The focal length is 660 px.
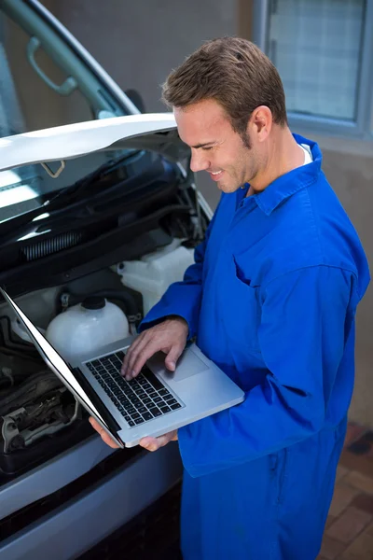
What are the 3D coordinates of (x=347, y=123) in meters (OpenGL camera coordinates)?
(0.76, 0.74, -3.14)

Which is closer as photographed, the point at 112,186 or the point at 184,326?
the point at 184,326

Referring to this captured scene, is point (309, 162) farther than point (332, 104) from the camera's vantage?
No

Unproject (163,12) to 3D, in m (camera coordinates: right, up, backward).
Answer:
(-0.12, 1.43, -3.54)

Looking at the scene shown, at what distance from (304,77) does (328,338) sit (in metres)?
2.25

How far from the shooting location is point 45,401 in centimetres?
178

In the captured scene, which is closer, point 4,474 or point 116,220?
point 4,474

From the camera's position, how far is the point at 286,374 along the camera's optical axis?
136 centimetres

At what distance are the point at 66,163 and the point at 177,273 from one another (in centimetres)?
50

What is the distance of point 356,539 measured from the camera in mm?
2389

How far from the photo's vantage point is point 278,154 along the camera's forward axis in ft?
4.75

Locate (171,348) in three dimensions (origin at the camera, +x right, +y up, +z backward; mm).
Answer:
(-40, -178, -1718)

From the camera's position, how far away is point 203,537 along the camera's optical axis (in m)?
1.86

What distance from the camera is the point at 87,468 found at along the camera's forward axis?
174 cm

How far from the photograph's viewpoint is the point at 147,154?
2350 millimetres

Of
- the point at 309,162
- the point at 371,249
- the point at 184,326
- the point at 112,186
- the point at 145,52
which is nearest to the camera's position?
the point at 309,162

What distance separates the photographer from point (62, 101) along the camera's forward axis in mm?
2377

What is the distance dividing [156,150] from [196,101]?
2.44 ft

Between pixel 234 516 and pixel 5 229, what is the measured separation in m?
1.00

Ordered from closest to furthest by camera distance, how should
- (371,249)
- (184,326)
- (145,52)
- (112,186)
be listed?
(184,326), (112,186), (371,249), (145,52)

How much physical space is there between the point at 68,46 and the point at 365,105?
1.38 meters

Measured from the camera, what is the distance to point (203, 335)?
1.71m

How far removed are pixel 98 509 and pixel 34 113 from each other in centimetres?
132
